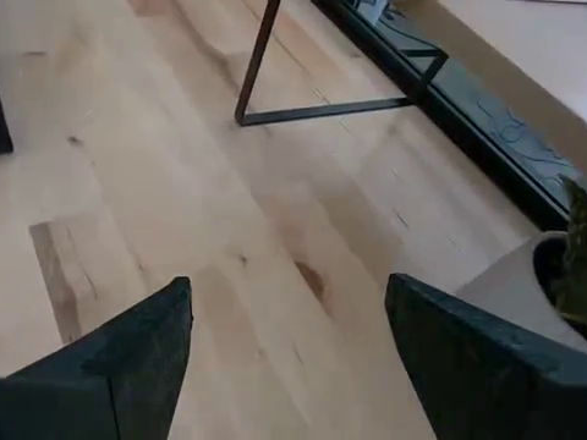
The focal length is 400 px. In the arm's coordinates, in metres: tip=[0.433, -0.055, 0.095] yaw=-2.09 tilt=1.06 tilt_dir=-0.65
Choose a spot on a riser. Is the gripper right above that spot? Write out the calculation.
Riser: at (329, 111)
Spot straight below the gripper: (226, 396)
Error right in the image: about 0.081 m
Error up in the image: about 0.245 m
Image right, in the arm's axes = (cos(yaw), sin(yaw)) = (cos(-2.09), sin(-2.09)) = (-0.496, -0.868)
Image up, in the arm's axes = (-sin(yaw), cos(yaw)) = (0.868, -0.496)
Move = error right * image right + error up * image up = 0.081 * (-0.496, -0.868) + 0.245 * (0.868, -0.496) = (0.172, -0.192) m
Goal = tip + move = (0.433, -0.055) + (0.172, -0.192) = (0.605, -0.247) m
Length of the move = sqrt(0.172^2 + (-0.192)^2) = 0.258 m
Lined up (within 0.02 m)? 0.258 >= 0.02, so no
